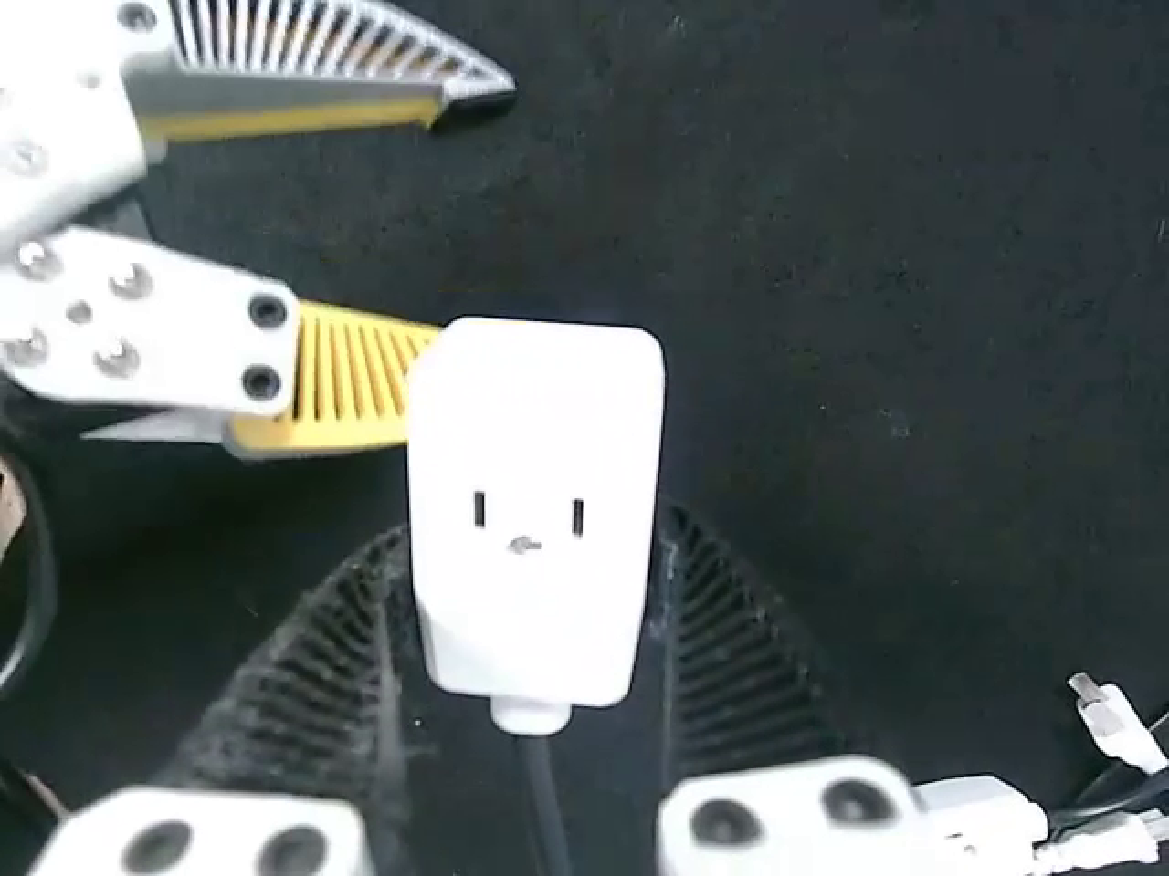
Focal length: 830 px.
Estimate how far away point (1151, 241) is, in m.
0.287
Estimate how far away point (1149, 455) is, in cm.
28.8
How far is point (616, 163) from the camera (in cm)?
26.0
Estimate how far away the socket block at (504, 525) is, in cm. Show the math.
True size ≈ 3.3 cm
Opposite edges: (409, 520), (652, 535)
Size in pixels = √((652 − 409)² + (535 − 520)²) = 243 px
Distance = focal length × true size / size in pixels = 830 × 3.3 / 243 = 11.3 cm
